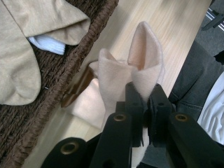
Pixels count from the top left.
Give the depth of the tan sock seen at (14,59) relative to the camera. Report lengths in mm.
Answer: The camera is separated from the tan sock seen at (14,59) by 199 millimeters.
Would you mind estimating how wide the white sock seen at (47,43) is in mm?
Answer: Width-wise, the white sock seen at (47,43) comes in at 22 millimeters.
Please report the distance between the lens and the basket seen at (69,77). Report lengths in mm.
Answer: The camera sees the basket seen at (69,77) at a depth of 134 millimeters.
Compute the depth of the white sock seen at (47,43) in camera coordinates. Report lengths in mm.
Answer: From where the picture was taken, the white sock seen at (47,43) is about 213 millimeters away.
